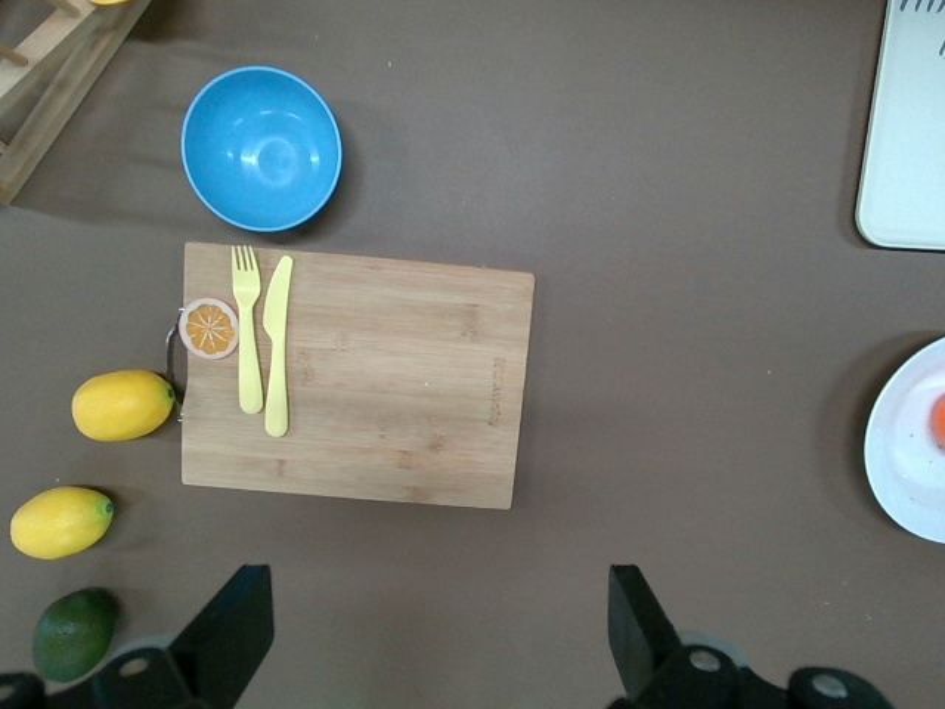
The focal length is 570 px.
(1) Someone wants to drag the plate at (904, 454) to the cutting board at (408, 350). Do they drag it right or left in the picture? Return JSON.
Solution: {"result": "left"}
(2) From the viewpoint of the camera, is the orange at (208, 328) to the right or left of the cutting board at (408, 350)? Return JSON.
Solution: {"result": "left"}
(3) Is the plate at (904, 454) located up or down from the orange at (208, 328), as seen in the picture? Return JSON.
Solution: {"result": "down"}
